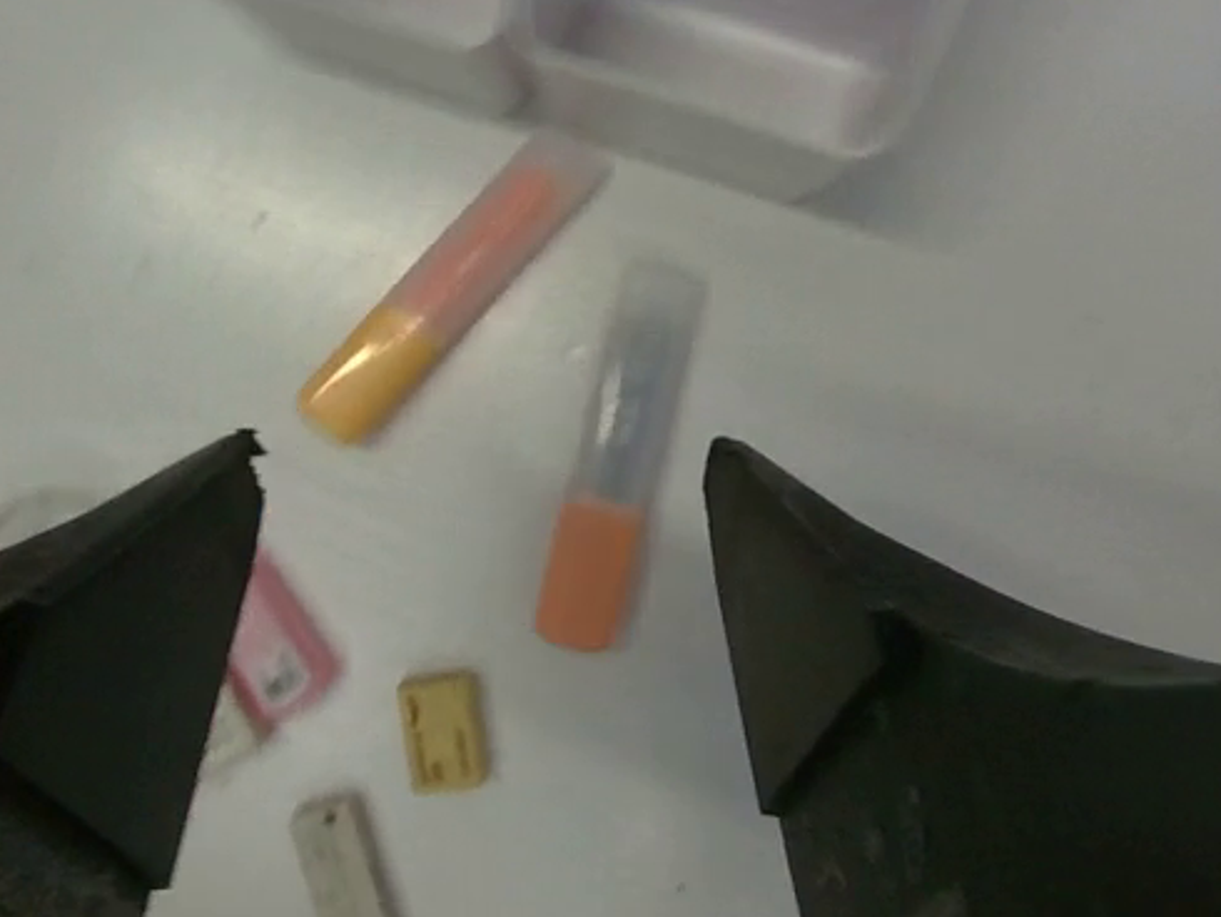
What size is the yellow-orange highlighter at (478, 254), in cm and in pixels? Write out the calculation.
Actual size ≈ 11.5 cm
Edge pixels: (322, 427), (580, 143)
Size in pixels = √((580 - 322)² + (427 - 143)²) = 384 px
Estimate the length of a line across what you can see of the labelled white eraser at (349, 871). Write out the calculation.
Actual size ≈ 2.2 cm
Edge pixels: (308, 883), (380, 863)
Size in pixels = √((380 - 308)² + (883 - 863)²) = 75 px
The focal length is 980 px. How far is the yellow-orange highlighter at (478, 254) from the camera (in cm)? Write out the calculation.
Depth = focal length · actual size / size in pixels = 980 · 11.5 / 384 = 29.3 cm
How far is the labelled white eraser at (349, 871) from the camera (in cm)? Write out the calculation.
Depth = focal length · actual size / size in pixels = 980 · 2.2 / 75 = 28.7 cm
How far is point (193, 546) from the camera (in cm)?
12.0
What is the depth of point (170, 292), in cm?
31.3
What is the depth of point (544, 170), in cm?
29.3
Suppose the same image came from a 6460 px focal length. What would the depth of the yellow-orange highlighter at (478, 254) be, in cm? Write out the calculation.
Depth = focal length · actual size / size in pixels = 6460 · 11.5 / 384 = 193.5 cm
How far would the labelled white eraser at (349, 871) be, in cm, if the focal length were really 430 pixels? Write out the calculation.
Depth = focal length · actual size / size in pixels = 430 · 2.2 / 75 = 12.6 cm
